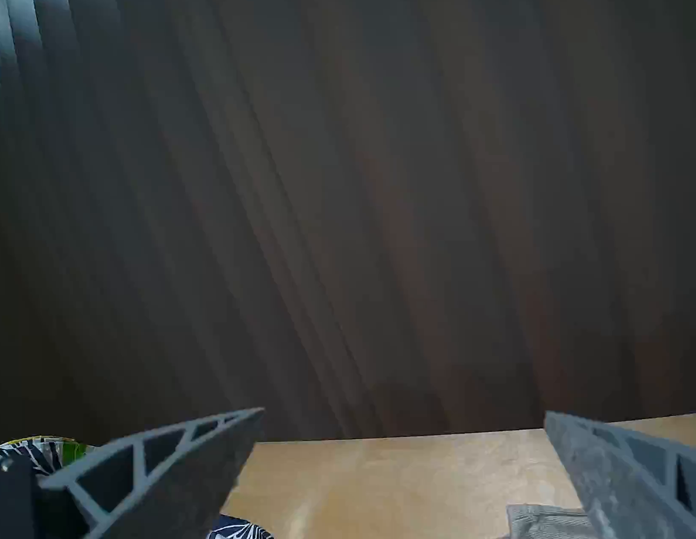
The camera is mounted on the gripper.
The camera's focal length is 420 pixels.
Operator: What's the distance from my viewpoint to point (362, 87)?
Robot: About 90 centimetres
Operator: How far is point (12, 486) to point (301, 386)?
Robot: About 129 centimetres
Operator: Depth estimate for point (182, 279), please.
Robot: About 137 centimetres
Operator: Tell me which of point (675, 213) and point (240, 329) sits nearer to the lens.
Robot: Point (675, 213)
